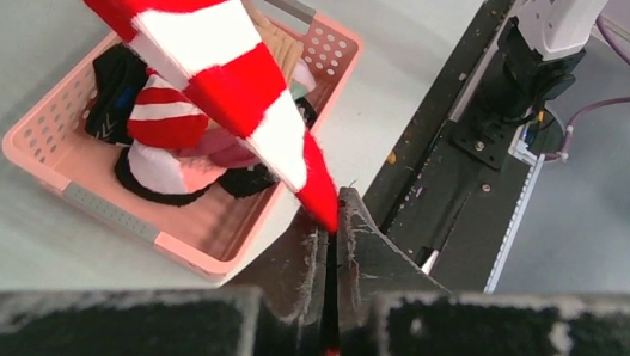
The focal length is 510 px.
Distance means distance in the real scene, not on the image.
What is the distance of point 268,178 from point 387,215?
0.513ft

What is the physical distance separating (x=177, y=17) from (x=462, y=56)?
2.114ft

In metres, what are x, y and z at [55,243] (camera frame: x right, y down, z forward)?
(-0.226, 0.056, 0.464)

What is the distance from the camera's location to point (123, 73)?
18.40 inches

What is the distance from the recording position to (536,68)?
0.538m

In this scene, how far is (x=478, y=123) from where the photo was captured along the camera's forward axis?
0.627 m

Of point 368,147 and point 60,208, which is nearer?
point 60,208

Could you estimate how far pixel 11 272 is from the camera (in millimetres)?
446

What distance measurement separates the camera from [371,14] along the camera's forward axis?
0.681m

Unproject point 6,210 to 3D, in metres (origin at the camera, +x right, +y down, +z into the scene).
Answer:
(-0.270, 0.028, 0.466)

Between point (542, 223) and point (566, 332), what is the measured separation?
0.619 metres

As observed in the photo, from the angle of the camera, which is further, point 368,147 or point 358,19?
point 358,19

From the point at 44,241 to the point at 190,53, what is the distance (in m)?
0.419

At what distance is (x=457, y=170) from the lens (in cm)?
59.8

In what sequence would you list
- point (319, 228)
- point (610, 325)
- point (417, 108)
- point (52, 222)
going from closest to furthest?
point (610, 325) → point (319, 228) → point (52, 222) → point (417, 108)

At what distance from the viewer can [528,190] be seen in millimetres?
611

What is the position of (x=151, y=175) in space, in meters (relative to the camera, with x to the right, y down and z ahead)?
(-0.145, -0.004, 0.465)

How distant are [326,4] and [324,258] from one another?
0.624 metres

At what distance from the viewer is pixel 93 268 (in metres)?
0.463

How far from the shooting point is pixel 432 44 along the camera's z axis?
687 mm

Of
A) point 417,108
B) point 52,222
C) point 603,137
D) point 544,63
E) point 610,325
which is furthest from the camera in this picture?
point 603,137

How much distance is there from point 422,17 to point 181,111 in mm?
412
